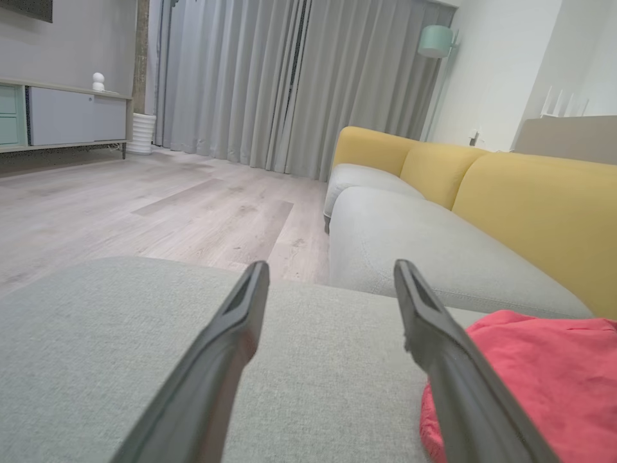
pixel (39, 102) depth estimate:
179 cm.
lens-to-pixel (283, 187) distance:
292 cm.
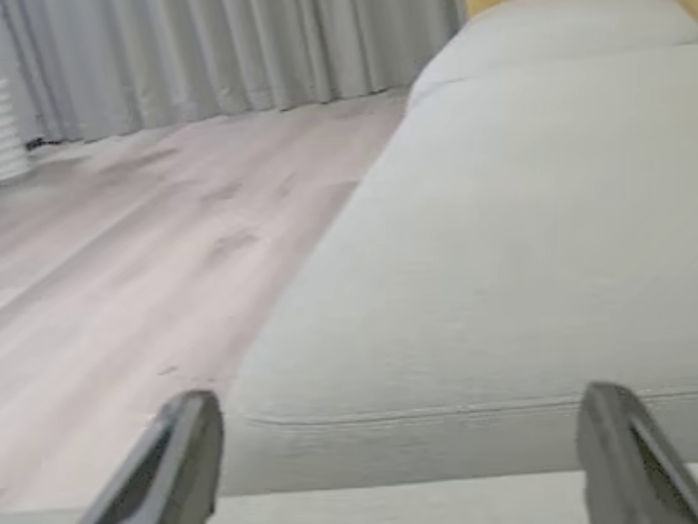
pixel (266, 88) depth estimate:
381 cm.
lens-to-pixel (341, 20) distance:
366 cm.
